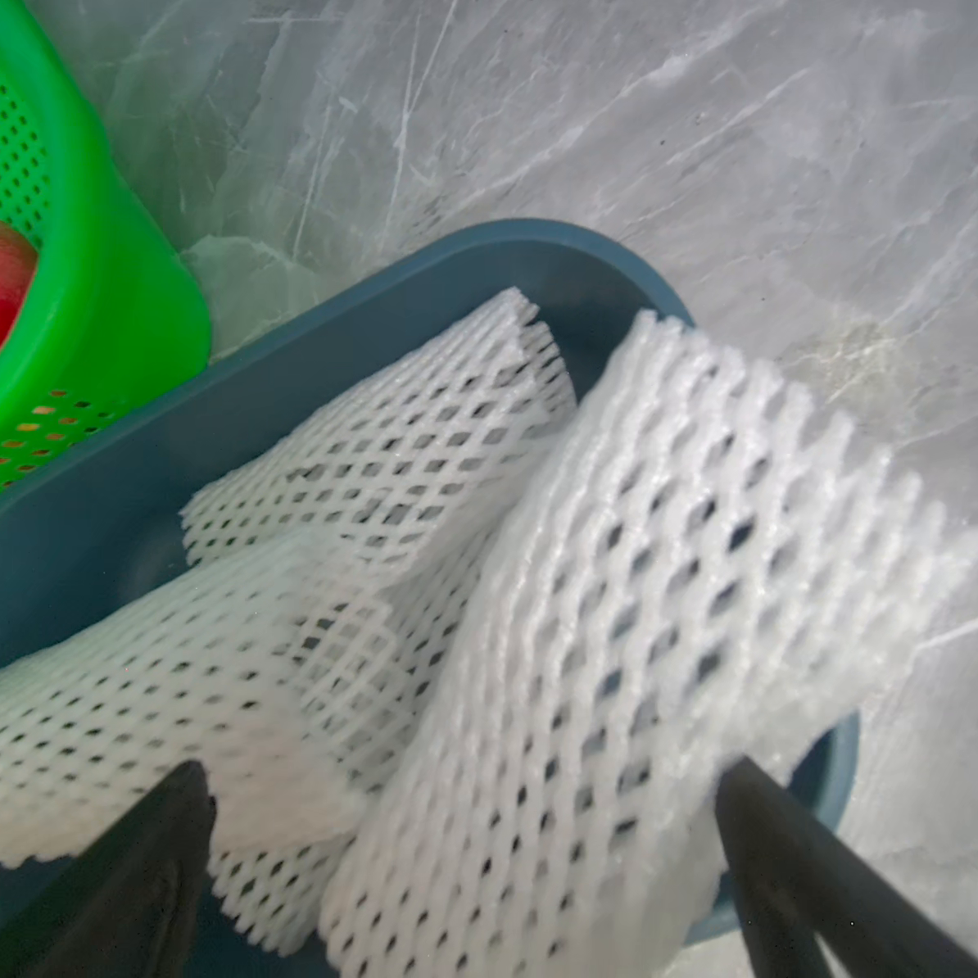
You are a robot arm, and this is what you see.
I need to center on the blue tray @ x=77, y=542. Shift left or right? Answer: left
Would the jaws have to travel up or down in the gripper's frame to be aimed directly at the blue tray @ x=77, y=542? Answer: down
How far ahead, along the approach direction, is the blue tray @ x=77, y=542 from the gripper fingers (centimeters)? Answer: 10.4
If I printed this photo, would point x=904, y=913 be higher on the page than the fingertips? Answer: no
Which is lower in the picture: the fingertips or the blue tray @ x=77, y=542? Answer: the fingertips
